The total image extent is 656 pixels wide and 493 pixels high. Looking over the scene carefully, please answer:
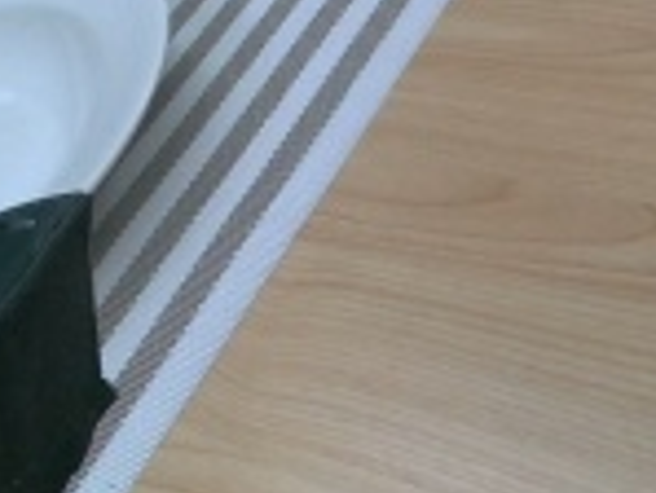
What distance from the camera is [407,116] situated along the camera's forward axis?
0.289 m

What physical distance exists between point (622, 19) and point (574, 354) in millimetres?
116

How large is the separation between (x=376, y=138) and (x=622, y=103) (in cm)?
7.2

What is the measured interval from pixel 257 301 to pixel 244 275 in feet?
0.038

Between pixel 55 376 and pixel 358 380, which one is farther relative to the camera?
pixel 358 380

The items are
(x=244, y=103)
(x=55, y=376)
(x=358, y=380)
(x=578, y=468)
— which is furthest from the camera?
(x=244, y=103)

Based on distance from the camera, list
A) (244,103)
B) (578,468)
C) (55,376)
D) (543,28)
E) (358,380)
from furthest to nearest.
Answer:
(244,103) > (543,28) > (358,380) > (578,468) > (55,376)

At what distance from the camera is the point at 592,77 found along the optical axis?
0.272 m

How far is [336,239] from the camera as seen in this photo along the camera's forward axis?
269 millimetres

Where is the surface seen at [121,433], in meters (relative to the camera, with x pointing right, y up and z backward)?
(-0.054, -0.049, -0.252)

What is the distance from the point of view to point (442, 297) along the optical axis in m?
0.243

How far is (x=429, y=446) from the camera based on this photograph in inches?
8.59

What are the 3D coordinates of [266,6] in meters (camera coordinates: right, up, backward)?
(-0.023, 0.090, -0.355)

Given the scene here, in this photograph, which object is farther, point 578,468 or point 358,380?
point 358,380

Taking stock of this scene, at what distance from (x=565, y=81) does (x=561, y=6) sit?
35 mm

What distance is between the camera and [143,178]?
1.036 ft

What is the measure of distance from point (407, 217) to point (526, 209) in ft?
0.107

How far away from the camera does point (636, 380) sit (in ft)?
0.690

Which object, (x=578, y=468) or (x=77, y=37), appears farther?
(x=77, y=37)

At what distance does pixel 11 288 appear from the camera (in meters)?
0.078

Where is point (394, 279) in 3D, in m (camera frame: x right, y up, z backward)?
(0.017, -0.008, -0.252)

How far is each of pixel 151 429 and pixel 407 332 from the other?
0.232 ft

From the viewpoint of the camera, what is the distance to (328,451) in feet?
0.745
